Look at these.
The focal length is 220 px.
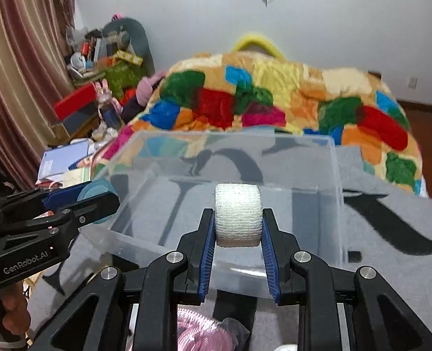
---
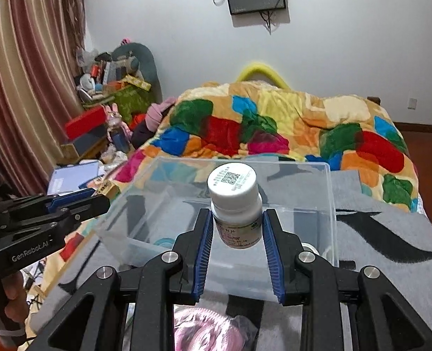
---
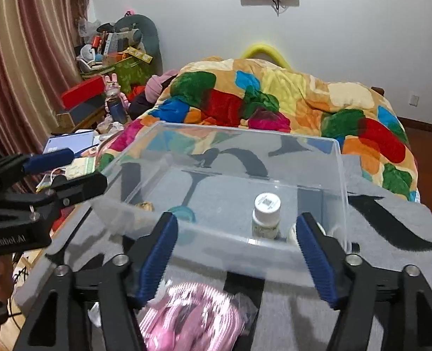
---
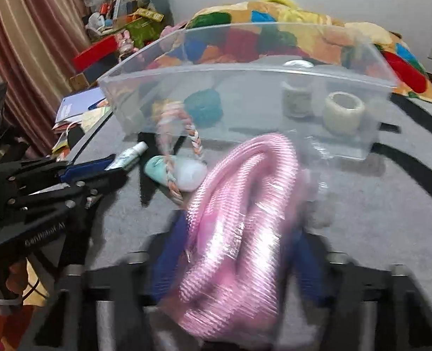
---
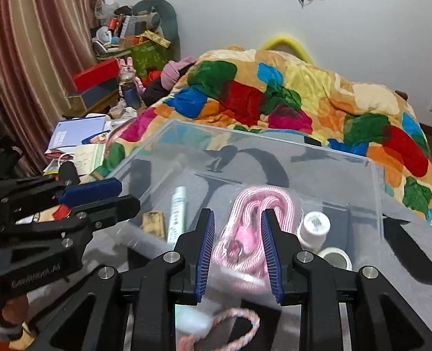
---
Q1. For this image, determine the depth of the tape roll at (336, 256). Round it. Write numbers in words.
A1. seventeen centimetres

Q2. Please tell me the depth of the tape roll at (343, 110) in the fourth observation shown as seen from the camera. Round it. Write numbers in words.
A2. twelve centimetres

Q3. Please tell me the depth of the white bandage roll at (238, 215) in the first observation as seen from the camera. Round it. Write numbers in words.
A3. eleven centimetres

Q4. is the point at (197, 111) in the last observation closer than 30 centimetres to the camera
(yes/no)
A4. no

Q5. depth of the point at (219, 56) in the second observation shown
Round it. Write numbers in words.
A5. one hundred fifty-one centimetres

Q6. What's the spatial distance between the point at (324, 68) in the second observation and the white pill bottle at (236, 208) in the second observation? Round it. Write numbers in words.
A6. one hundred sixty-four centimetres

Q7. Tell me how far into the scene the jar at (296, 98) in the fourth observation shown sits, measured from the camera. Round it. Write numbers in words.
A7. thirteen centimetres

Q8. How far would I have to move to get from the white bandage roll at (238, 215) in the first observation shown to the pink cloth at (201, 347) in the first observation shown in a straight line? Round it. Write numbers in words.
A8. twelve centimetres

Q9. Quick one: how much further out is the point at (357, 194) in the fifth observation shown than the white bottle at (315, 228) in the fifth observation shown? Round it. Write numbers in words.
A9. four centimetres

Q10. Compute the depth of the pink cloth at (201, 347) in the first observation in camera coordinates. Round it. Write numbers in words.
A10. thirteen centimetres

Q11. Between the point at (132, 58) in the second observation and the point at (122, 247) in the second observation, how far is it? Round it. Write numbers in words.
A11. one hundred eighty centimetres

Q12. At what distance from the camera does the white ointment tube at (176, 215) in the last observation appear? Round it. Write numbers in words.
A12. twenty-four centimetres

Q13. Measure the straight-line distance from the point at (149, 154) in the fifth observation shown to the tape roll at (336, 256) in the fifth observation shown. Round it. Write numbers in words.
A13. twenty-three centimetres

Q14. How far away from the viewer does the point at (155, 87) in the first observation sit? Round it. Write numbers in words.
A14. eighty-five centimetres

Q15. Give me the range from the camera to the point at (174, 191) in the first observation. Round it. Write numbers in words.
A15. thirty centimetres

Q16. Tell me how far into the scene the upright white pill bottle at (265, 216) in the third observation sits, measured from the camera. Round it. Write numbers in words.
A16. twenty centimetres

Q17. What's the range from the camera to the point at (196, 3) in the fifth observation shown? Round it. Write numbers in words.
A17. one hundred twenty-nine centimetres

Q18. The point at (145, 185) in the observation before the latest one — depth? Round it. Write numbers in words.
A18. eighteen centimetres

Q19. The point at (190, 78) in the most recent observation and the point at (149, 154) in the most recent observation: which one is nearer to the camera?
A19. the point at (149, 154) in the most recent observation

